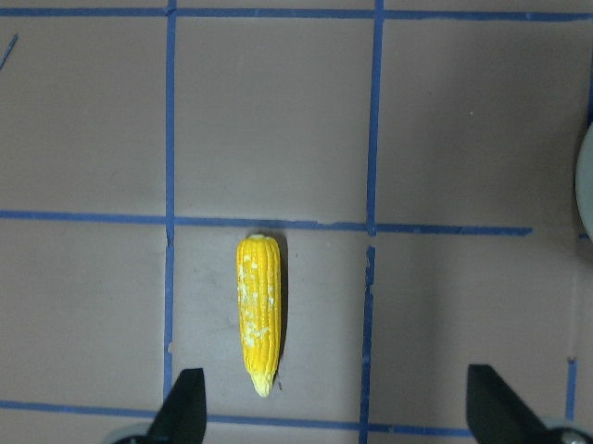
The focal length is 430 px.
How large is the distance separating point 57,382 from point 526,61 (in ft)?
2.214

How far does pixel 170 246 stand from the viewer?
0.515 m

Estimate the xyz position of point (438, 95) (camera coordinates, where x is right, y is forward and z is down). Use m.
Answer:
(0.157, 0.488, -0.143)

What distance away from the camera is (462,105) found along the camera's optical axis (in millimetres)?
487

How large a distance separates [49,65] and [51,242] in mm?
213

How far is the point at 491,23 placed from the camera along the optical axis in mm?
479

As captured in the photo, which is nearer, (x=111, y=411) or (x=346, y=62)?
(x=346, y=62)

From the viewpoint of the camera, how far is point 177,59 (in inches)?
19.76

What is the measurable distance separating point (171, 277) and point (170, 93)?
219 mm

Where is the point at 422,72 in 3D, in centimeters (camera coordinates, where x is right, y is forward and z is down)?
(13.8, 48.7, -16.9)

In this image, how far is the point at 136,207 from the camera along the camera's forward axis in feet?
1.688

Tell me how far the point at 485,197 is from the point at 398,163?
10.7cm

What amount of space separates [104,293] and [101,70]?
26.8cm

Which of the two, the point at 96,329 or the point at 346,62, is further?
the point at 96,329

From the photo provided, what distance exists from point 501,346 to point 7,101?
0.656m

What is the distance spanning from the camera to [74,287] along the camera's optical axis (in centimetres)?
52.3

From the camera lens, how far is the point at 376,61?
0.490 m

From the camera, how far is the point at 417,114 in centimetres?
49.1

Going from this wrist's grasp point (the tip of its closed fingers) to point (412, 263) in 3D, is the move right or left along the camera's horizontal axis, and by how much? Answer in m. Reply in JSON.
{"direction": "right", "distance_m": 0.119}

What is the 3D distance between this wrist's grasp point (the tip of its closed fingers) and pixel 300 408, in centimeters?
39.3

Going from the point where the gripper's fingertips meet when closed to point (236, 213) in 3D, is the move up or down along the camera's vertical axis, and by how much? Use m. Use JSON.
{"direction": "up", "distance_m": 0.068}

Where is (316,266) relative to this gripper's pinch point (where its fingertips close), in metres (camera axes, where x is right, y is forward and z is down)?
(0.007, 0.347, -0.004)

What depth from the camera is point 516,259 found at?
1.618 feet

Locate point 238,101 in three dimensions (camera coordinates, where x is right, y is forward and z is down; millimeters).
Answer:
(-72, 501, -141)
